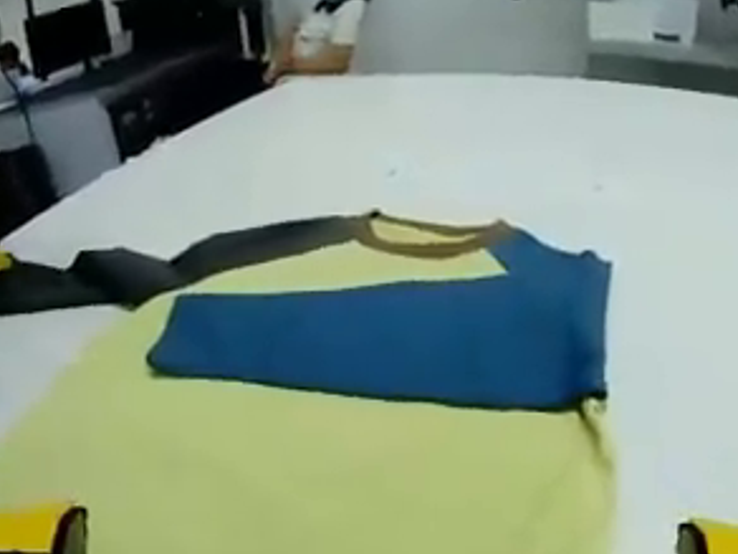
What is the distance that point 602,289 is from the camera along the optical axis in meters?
0.35

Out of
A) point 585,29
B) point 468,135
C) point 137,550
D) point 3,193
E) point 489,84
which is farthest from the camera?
point 3,193

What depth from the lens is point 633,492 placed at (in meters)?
0.22

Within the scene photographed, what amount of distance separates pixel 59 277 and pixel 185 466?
0.29 metres

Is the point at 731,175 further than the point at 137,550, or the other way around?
the point at 731,175

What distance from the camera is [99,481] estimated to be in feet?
0.86

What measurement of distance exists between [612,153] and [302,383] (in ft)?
1.64

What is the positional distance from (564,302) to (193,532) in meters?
0.27

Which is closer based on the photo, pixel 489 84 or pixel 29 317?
pixel 29 317

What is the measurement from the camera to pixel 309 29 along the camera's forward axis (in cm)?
202.9

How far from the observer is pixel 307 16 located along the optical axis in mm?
2083

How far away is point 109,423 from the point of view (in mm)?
301

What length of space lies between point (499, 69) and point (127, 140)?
1.82m

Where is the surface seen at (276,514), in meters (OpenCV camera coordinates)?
(-0.045, 0.116, 0.240)

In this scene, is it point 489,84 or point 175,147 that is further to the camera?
point 489,84

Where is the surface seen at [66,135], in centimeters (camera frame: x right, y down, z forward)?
(-136.0, -63.7, 207.2)

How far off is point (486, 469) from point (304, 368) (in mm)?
131

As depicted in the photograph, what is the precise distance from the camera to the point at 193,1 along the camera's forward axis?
2.86m

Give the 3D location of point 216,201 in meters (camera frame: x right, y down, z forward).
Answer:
(-0.176, -0.087, 0.595)

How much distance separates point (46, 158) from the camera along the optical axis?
2.18 meters

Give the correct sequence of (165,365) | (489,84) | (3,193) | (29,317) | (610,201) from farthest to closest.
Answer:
1. (3,193)
2. (489,84)
3. (610,201)
4. (29,317)
5. (165,365)

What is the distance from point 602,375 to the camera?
276mm

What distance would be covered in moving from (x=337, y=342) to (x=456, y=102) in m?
0.65
